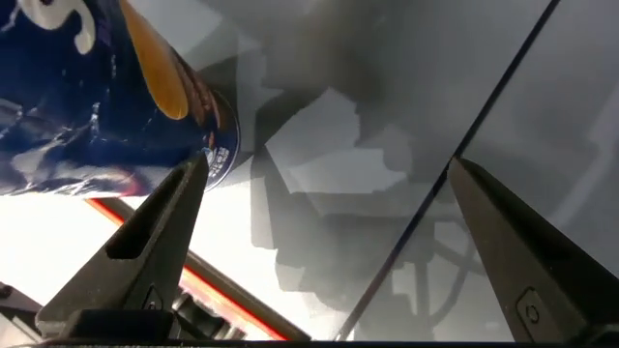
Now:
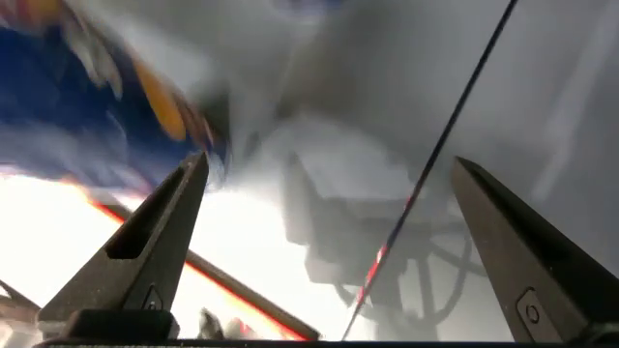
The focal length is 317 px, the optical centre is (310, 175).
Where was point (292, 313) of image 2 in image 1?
[281, 314]
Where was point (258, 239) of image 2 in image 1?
[247, 226]
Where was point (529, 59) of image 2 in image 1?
[578, 45]
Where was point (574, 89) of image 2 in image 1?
out of view
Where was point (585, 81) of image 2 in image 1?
out of view
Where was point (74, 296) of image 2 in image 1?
on the gripper
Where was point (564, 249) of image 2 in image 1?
on the gripper
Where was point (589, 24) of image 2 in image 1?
out of view
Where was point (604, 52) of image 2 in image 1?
out of view
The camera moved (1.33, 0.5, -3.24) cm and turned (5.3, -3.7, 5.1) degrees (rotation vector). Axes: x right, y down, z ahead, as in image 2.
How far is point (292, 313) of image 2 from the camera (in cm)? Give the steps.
Same point in image 1: (281, 314)
Lens distortion: small
With the camera's turn undone = (281, 314) rotated by (-5.3, 3.7, -5.1) degrees = (315, 351)
Disparity in y = 351 - 313 = 38 px
Pixels from centre = 351 - 175 = 176 px
Depth = (focal length × move down - pixels from centre × move ahead) / disparity = (317 × 0.5 - 176 × (-3.24)) / 38 = (158.5 - (-570.24)) / 38 = 728.74 / 38 = 19.2 cm
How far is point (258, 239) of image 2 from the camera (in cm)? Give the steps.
Same point in image 1: (247, 226)
Lens distortion: small
With the camera's turn undone = (247, 226) rotated by (-5.3, 3.7, -5.1) degrees = (273, 260)
Disparity in y = 260 - 239 = 21 px
Pixels from centre = 260 - 175 = 85 px
Depth = (focal length × move down - pixels from centre × move ahead) / disparity = (317 × 0.5 - 85 × (-3.24)) / 21 = (158.5 - (-275.4)) / 21 = 433.9 / 21 = 20.7 cm
